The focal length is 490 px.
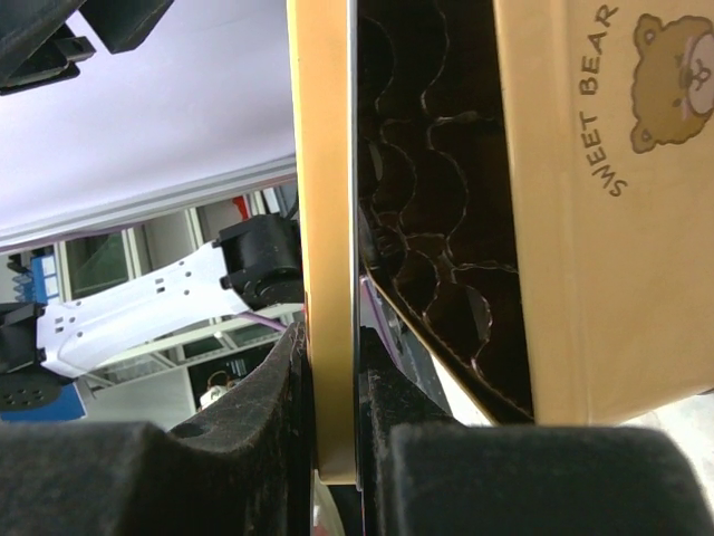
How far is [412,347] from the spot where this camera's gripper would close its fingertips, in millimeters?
344

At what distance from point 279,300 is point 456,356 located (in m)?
0.323

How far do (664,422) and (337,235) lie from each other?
5.28 inches

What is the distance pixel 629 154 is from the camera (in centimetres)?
9.8

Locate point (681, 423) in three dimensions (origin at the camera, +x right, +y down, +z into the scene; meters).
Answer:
(0.102, 0.049, 0.150)

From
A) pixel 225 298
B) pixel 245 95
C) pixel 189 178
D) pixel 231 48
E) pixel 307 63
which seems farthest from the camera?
pixel 189 178

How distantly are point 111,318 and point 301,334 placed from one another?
0.407 m

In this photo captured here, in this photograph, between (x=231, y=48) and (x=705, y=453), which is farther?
(x=231, y=48)

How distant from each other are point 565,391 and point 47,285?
2618 mm

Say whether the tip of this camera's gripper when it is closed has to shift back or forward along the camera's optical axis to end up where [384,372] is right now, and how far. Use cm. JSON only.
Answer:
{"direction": "back", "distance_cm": 4.8}

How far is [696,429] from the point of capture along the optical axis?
0.475ft

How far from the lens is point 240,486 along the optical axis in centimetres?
5.0

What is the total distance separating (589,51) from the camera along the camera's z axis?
0.090 metres

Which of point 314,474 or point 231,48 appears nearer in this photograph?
point 314,474

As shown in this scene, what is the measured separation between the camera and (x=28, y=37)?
0.175 meters

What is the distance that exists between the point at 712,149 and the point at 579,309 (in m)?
0.044

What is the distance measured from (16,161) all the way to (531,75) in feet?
2.472

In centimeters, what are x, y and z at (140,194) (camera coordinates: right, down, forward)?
(-36.0, -12.1, 80.0)

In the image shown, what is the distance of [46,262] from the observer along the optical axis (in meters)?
2.301

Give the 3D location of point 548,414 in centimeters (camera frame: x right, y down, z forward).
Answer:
(4.4, 3.4, 11.1)

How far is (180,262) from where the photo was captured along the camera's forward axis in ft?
1.572

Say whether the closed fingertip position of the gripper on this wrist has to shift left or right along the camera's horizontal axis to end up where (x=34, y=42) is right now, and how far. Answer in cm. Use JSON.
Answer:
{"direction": "left", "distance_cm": 11.5}

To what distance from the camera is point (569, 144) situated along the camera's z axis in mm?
95

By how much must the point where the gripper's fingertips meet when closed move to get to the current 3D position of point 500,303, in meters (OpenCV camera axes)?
(0.051, -0.008, 0.006)

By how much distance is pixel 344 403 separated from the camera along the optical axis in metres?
0.107

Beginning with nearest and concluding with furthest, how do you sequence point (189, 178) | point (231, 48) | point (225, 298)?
point (225, 298) → point (231, 48) → point (189, 178)

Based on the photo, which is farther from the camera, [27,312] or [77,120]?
[77,120]
